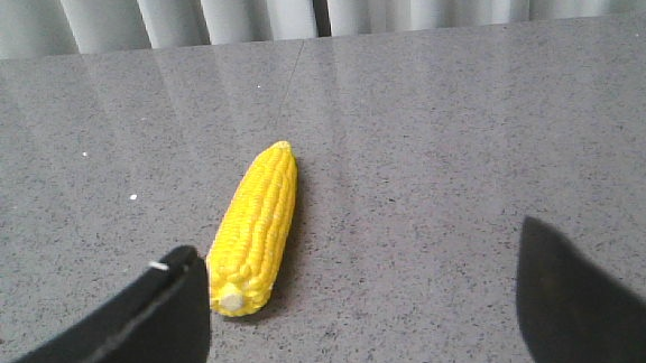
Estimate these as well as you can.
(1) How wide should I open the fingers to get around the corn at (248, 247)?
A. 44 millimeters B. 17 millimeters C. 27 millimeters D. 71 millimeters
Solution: A
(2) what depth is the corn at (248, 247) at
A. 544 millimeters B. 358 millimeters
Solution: B
